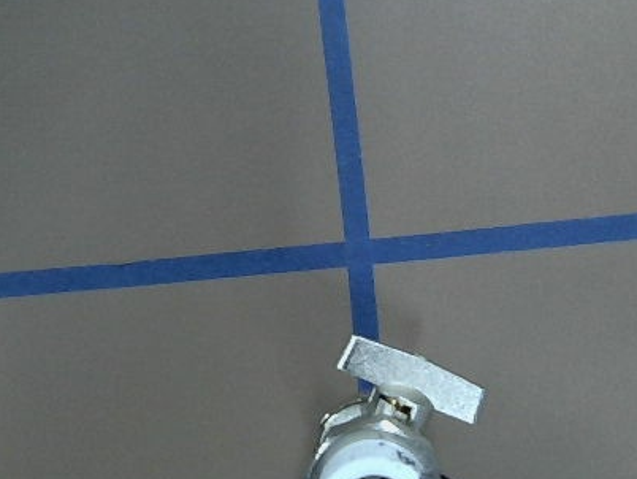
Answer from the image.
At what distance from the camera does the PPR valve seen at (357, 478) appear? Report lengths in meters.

0.200 m

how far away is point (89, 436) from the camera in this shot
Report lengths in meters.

0.292 m

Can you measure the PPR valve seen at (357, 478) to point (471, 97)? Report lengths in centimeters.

15.4 cm

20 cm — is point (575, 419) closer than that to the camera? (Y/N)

N

